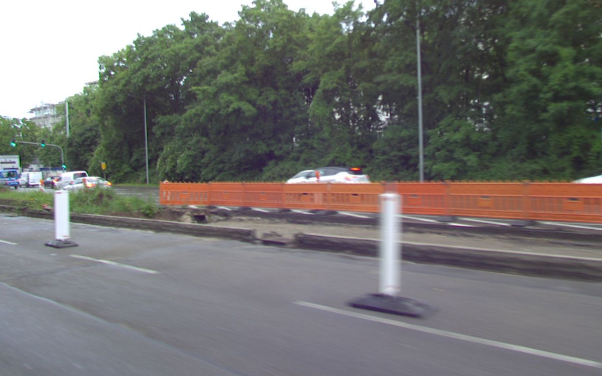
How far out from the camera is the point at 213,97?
38946 mm

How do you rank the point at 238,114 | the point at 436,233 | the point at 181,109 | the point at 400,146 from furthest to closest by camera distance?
1. the point at 181,109
2. the point at 238,114
3. the point at 400,146
4. the point at 436,233

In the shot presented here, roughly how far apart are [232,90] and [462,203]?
31.7m

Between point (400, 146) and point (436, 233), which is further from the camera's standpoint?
point (400, 146)

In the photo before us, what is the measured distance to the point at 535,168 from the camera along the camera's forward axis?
24.0 meters

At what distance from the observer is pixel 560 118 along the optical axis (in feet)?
75.2

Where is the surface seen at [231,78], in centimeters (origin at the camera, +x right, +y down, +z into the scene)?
(-561, -862, 3939)

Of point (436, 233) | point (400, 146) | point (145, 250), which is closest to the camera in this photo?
point (145, 250)

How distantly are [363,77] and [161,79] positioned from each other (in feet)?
77.6

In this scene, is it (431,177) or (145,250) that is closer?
(145,250)

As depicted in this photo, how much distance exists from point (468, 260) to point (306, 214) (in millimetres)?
9891

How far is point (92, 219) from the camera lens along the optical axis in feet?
59.3

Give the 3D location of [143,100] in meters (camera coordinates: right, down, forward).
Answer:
(-18.02, -9.76, 55.76)

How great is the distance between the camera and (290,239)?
13321 mm

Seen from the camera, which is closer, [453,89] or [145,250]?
[145,250]

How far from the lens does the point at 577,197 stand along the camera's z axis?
11608 millimetres

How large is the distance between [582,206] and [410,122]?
2439cm

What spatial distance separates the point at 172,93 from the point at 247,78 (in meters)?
13.9

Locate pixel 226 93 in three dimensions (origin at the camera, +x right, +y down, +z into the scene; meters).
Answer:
(-6.04, -7.45, 39.35)

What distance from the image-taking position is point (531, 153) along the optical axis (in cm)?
2618

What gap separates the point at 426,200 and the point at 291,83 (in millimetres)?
27966

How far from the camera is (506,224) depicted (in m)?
13.0

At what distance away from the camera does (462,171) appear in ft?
89.9
